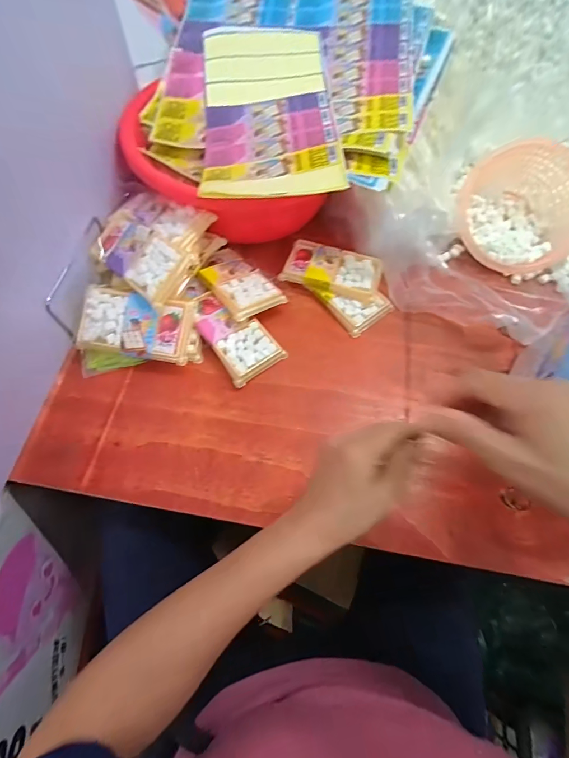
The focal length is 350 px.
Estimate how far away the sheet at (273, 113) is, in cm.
48.2
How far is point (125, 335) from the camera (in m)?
0.426
